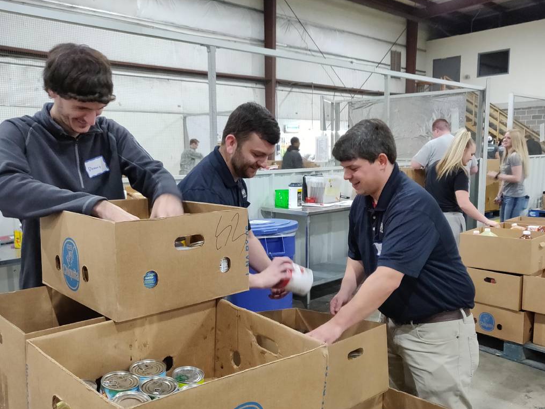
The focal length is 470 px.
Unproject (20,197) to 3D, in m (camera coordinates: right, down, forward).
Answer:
(-0.57, -0.02, 1.05)

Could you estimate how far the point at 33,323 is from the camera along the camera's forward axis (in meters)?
1.25

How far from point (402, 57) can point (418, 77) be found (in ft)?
23.6

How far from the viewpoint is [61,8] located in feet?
19.4

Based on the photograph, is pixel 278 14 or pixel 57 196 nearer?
pixel 57 196

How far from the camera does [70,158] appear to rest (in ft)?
4.17

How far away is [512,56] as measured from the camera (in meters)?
10.7

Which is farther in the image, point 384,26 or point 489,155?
point 384,26

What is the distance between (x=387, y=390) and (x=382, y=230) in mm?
513

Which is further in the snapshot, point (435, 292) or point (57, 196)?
point (435, 292)

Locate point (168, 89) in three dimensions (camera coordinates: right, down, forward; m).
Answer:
(-1.53, -1.70, 6.86)

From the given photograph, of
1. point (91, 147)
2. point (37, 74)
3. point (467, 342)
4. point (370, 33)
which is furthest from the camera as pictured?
point (370, 33)

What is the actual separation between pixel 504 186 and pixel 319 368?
17.0 feet

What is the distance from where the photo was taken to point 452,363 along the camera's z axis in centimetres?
157

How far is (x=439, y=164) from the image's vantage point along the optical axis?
3526mm

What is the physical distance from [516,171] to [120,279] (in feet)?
16.9

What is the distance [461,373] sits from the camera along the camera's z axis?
5.21 feet

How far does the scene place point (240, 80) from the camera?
7.85m

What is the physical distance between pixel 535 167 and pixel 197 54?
514 cm

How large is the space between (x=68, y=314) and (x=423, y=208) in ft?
3.67

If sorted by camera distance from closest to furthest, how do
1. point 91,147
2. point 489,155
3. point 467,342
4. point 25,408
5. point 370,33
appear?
point 25,408
point 91,147
point 467,342
point 489,155
point 370,33

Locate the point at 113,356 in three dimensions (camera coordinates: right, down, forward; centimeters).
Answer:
(-37, 35, 107)

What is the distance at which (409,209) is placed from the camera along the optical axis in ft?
4.83
